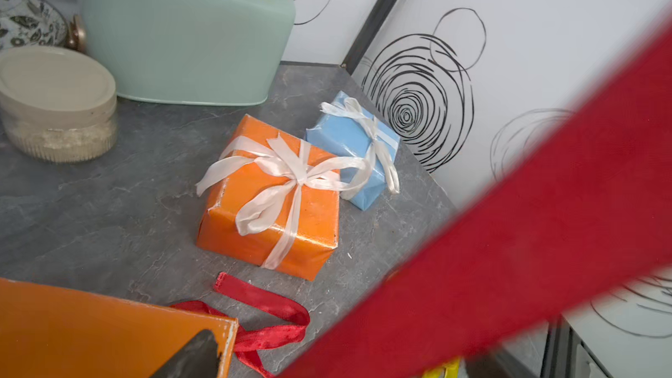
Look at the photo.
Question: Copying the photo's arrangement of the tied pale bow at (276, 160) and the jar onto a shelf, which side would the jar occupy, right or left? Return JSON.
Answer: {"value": "left"}

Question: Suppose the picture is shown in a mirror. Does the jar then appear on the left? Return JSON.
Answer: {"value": "no"}

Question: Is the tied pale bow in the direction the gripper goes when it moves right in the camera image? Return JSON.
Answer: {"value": "no"}

